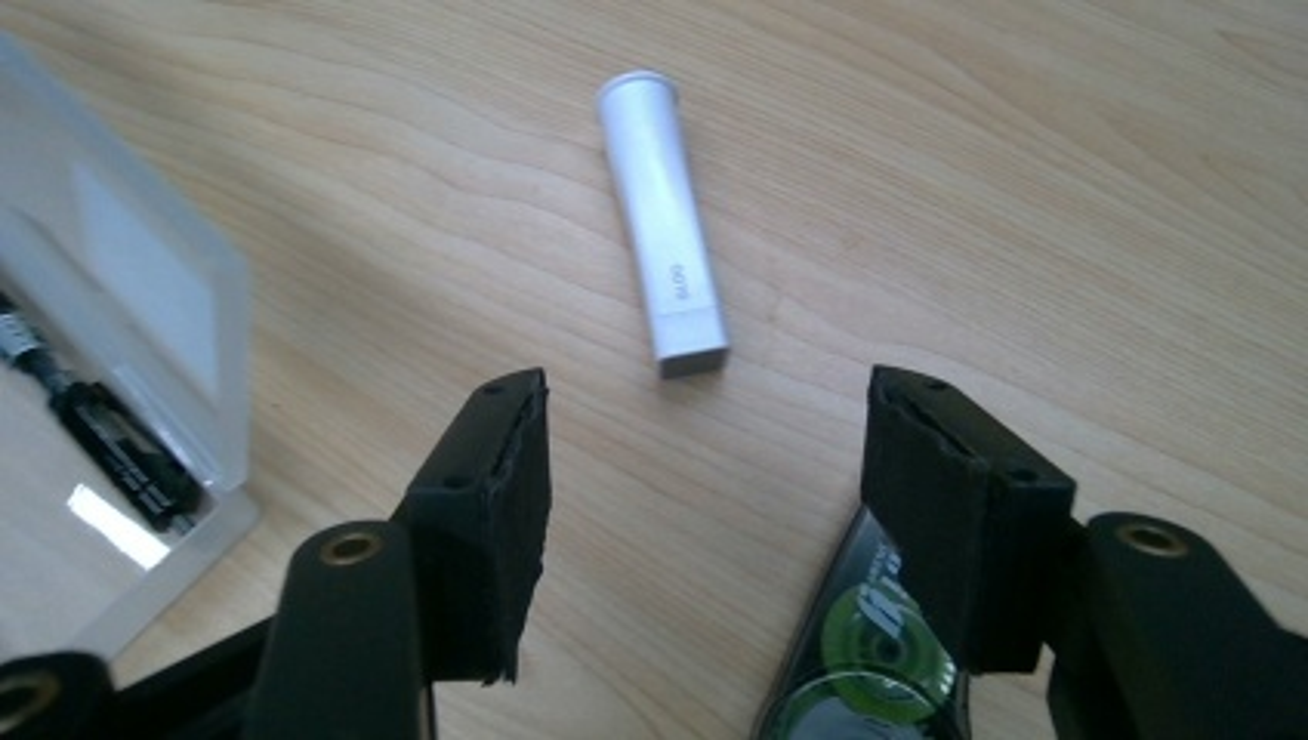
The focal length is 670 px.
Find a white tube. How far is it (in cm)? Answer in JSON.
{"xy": [637, 97], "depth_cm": 19.5}
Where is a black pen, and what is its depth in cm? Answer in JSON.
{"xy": [137, 464], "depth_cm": 17.8}
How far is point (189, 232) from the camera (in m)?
0.126
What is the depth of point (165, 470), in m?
0.179
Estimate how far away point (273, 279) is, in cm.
20.3
